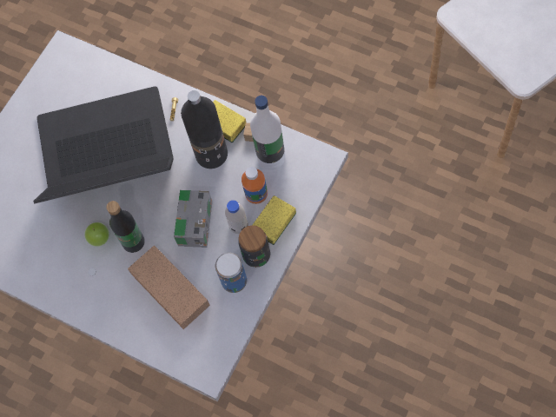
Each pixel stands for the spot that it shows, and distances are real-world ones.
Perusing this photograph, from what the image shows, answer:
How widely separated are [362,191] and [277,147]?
1086mm

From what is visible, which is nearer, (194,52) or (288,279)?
(288,279)

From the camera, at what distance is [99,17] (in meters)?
3.84

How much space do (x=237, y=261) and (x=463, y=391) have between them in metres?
1.21

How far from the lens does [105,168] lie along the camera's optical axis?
254.0cm

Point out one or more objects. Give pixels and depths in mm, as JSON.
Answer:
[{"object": "bottle", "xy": [204, 130], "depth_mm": 2336}]

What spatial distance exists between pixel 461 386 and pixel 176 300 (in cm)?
123.2

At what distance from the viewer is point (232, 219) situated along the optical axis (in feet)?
7.77

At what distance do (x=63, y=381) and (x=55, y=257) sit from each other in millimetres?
932

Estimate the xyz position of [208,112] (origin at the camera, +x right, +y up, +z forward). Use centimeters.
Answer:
(-17.0, 23.3, 230.5)

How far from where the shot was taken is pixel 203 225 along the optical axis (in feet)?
7.85

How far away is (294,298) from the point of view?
10.860ft

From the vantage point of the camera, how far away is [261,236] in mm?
2313

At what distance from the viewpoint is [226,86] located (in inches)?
144.45

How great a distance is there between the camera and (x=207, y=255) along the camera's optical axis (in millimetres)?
2432

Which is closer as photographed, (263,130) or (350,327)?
(263,130)

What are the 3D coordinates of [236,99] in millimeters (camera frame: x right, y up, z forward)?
(-158, 419, 3643)
